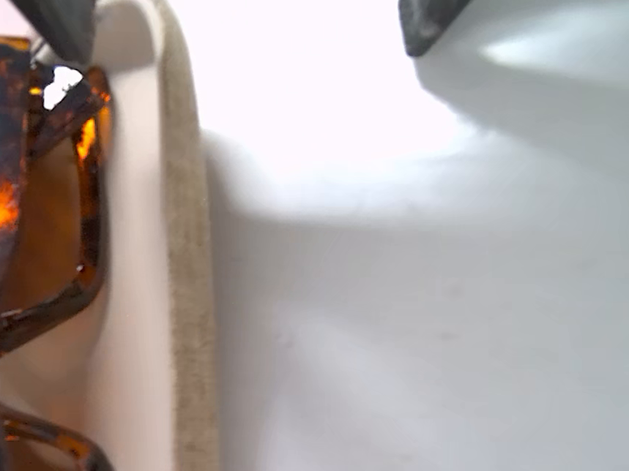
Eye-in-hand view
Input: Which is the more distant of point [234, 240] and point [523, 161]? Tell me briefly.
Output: Between point [523, 161] and point [234, 240], the one that lies farther from the camera is point [234, 240].
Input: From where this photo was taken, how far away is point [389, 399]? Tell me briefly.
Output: The estimated depth of point [389, 399] from the camera is 0.082 m.
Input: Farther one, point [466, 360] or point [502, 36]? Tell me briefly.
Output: Of point [466, 360] and point [502, 36], the one with the larger depth is point [502, 36].
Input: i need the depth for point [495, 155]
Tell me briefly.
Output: Seen from the camera, point [495, 155] lies at a depth of 0.093 m.
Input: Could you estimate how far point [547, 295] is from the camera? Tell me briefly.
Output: Relative to the camera, point [547, 295] sits at a depth of 0.080 m.
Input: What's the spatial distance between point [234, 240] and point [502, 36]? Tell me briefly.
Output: The straight-line distance between point [234, 240] and point [502, 36] is 0.062 m.
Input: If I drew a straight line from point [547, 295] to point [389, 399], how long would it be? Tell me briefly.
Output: A straight line from point [547, 295] to point [389, 399] would be 0.028 m long.
